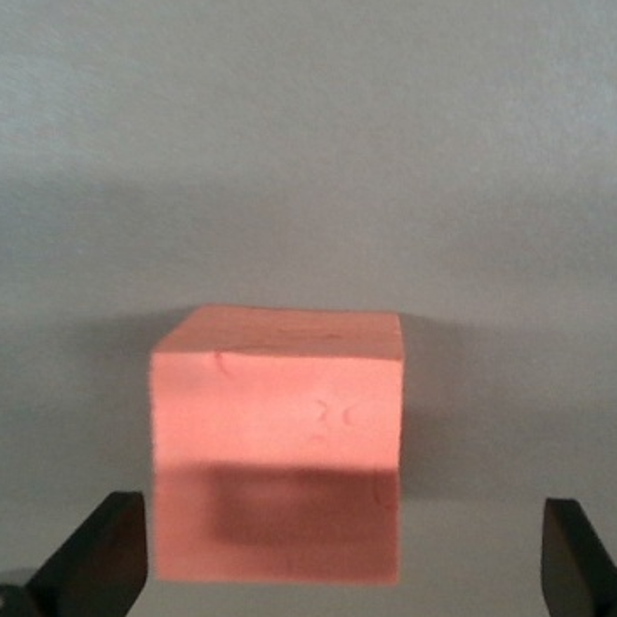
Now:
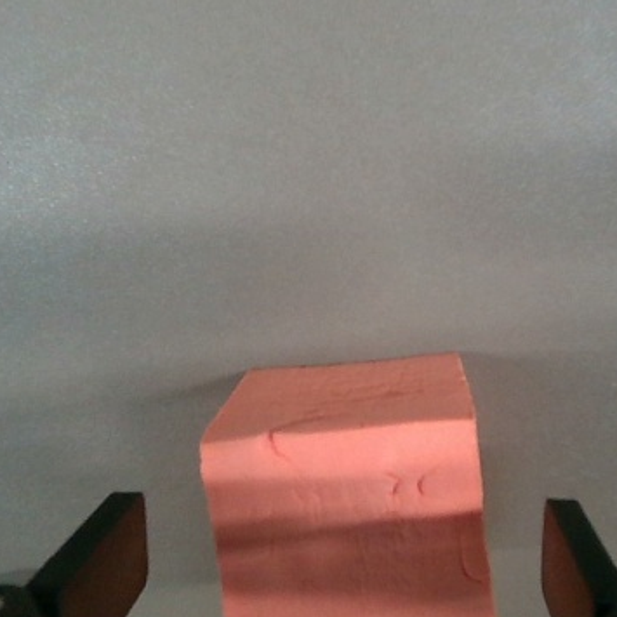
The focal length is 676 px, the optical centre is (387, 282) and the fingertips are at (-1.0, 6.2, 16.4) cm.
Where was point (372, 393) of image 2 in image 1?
[314, 334]
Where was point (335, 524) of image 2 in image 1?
[265, 440]
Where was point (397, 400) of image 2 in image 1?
[335, 341]
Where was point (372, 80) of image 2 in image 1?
[353, 52]
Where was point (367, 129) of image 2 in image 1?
[342, 96]
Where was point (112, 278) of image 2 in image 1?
[84, 203]
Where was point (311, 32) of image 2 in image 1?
out of view
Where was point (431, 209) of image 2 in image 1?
[391, 178]
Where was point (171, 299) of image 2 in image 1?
[138, 229]
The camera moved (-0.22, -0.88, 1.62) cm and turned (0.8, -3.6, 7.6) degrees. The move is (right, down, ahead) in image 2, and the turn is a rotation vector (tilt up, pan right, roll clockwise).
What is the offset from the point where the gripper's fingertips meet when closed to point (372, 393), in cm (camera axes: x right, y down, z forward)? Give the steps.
Same point in image 1: (314, 334)
Lens distortion: small
Without the rotation = (314, 334) rotated by (-0.8, 3.6, -7.6) degrees = (365, 350)
Disparity in y = 350 − 393 = -43 px
Pixels from centre = 350 − 282 = 68 px
Depth = (focal length × move down − pixels from centre × move ahead) / disparity = (676 × (-0.88) − 68 × 1.62) / (-43) = (-594.88 − 110.16) / (-43) = -705.04 / (-43) = 16.4 cm
Right of the camera = (x − centre x) × depth / focal length = (372 − 387) × 16.4 / 676 = -0.4 cm
Down from the camera = (y − centre y) × depth / focal length = (393 − 282) × 16.4 / 676 = 2.7 cm
From the fingertips = (right, down, depth) − fingertips = (-0.4, 2.7, 16.4) − (-1.0, 6.2, 16.4) = (0.6, -3.5, 0.0) cm
Between the fingers? no
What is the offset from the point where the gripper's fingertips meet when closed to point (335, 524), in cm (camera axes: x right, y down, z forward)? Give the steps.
Same point in image 1: (265, 440)
Lens distortion: small
Without the rotation = (265, 440) rotated by (-0.8, 3.6, -7.6) degrees = (330, 461)
Disparity in y = 461 − 524 = -63 px
Pixels from centre = 461 − 282 = 179 px
Depth = (focal length × move down − pixels from centre × move ahead) / disparity = (676 × (-0.88) − 179 × 1.62) / (-63) = (-594.88 − 289.98) / (-63) = -884.86 / (-63) = 14.0 cm
Right of the camera = (x − centre x) × depth / focal length = (335 − 387) × 14.0 / 676 = -1.1 cm
Down from the camera = (y − centre y) × depth / focal length = (524 − 282) × 14.0 / 676 = 5.0 cm
From the fingertips = (right, down, depth) − fingertips = (-1.1, 5.0, 14.0) − (-1.0, 6.2, 16.4) = (-0.1, -1.2, -2.4) cm
Between the fingers? maybe
